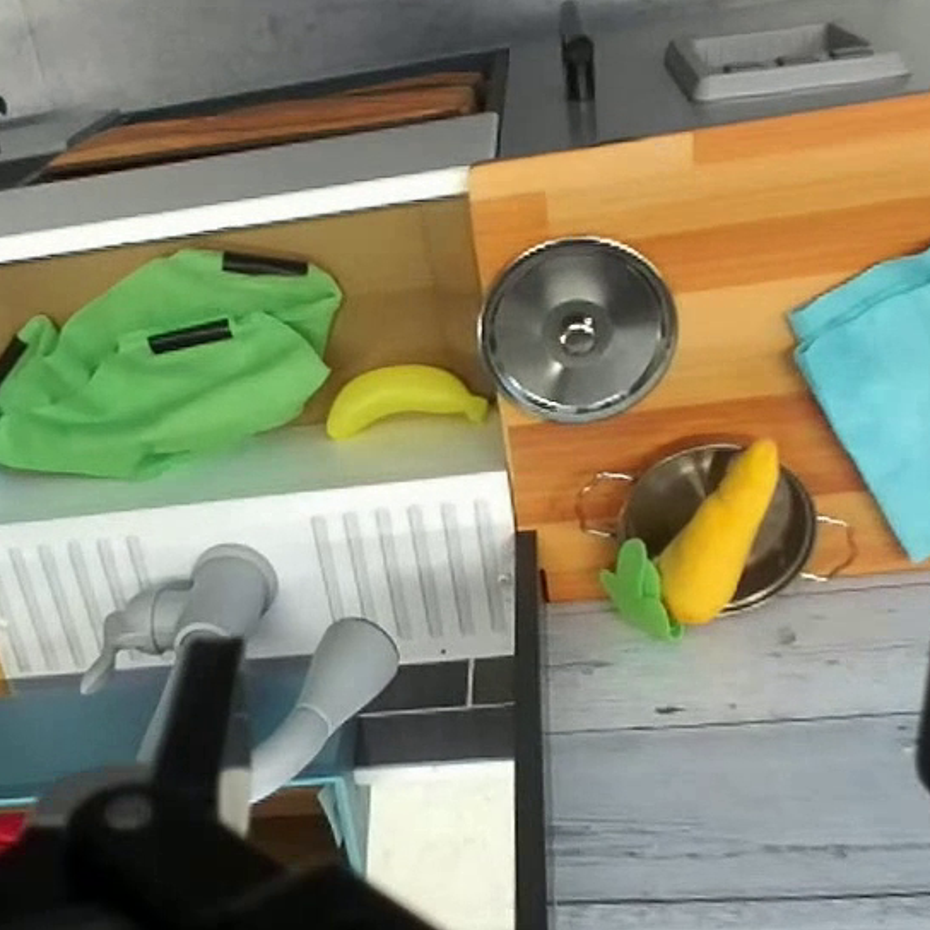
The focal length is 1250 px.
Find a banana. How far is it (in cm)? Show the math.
Position in the image: (400, 388)
Opposite edges: (330, 407), (468, 389)
Size in the image = √((468 − 330)² + (407 − 389)²) = 139 px
Physical size ≈ 8.3 cm
Depth = focal length × physical size ÷ size in the image = 1250 × 8.3 ÷ 139 = 74.6 cm
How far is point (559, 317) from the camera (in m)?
0.609
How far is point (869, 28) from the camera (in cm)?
76.9
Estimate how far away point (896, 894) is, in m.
0.455
